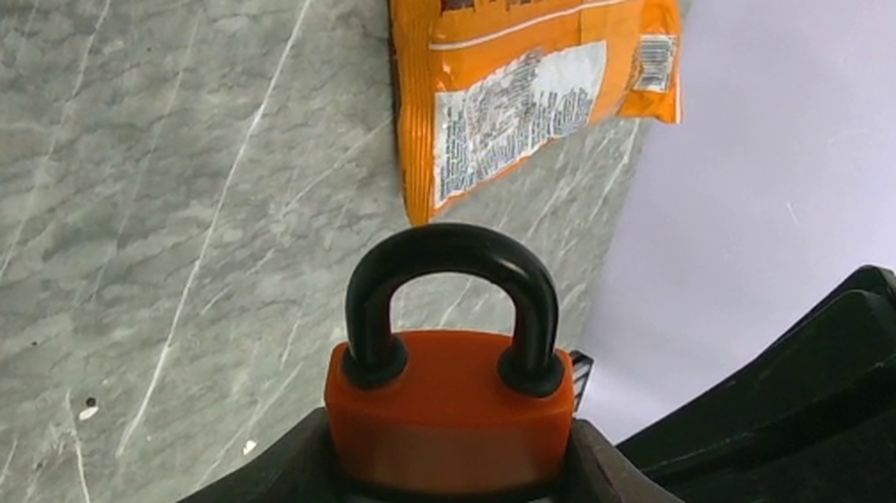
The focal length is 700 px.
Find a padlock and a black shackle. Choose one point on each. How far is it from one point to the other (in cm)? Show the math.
Padlock: pixel (450, 420), depth ≈ 11.4 cm
Black shackle: pixel (440, 247), depth ≈ 10.1 cm
Difference across the image ≈ 2.6 cm
Depth difference = 11.4 − 10.1 = 1.3 cm
Total distance = √(difference across the image² + depth difference²) = √(2.6² + 1.3²) = 2.9 cm
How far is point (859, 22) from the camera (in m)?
0.563
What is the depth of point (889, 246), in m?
0.597
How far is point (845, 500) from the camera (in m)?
0.145
